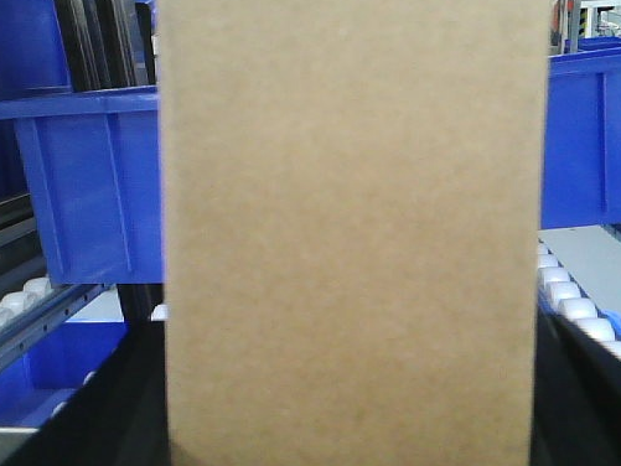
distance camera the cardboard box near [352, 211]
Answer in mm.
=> 76 mm from the camera.
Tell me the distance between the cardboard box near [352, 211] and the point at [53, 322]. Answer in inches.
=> 24.0 in
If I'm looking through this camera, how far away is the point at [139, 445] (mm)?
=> Roughly 78 mm from the viewpoint.
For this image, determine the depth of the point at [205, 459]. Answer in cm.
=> It's about 8.6 cm away.
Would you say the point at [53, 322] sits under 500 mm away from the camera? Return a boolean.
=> false
